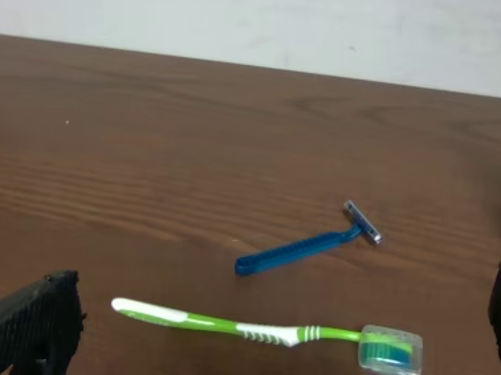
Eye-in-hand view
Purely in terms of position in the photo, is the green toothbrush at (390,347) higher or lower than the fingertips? lower
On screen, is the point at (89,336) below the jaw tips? yes
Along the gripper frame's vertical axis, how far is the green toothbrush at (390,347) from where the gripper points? 5.9 in down
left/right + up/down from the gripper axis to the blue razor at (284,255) 0.3 in right, 5.7 in down
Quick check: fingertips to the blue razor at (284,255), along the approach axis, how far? 6.9 in
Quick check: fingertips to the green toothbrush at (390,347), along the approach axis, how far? 4.0 in
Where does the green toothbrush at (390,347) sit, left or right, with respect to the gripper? right
